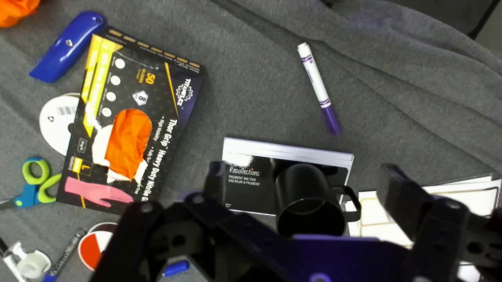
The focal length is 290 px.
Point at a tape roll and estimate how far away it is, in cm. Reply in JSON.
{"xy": [58, 111], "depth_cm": 41.1}
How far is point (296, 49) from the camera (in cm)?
38.6
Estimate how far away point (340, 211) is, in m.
0.33
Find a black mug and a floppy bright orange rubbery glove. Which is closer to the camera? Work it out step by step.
Black mug: at (309, 212), depth: about 41.8 cm
Floppy bright orange rubbery glove: at (131, 130), depth: about 35.8 cm
Compare the depths: 35.8 < 41.8
Closer: floppy bright orange rubbery glove
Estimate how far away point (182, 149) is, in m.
0.45
